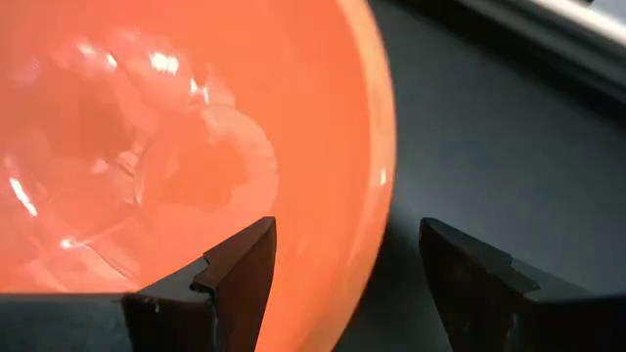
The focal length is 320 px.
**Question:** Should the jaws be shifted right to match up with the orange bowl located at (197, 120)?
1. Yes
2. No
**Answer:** 2. No

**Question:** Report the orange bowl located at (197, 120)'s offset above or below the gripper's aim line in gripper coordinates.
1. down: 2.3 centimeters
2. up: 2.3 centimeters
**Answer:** 2. up: 2.3 centimeters

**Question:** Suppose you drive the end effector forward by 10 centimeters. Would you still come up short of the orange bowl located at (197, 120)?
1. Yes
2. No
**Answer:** 2. No

